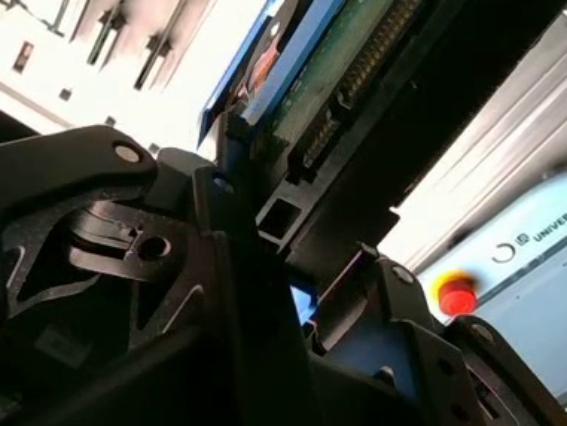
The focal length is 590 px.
What's the depth to the surface at (454, 189)?
Answer: Roughly 48.8 cm.
Is the surface at (235, 203) further back in the scene than the surface at (20, 192)?
Answer: Yes
Out of the surface at (241, 5) and the surface at (280, 252), which one is the farther away?
Answer: the surface at (241, 5)
How far does the surface at (247, 109) lie from the point of view of this shot?
Answer: That's 17.6 cm.
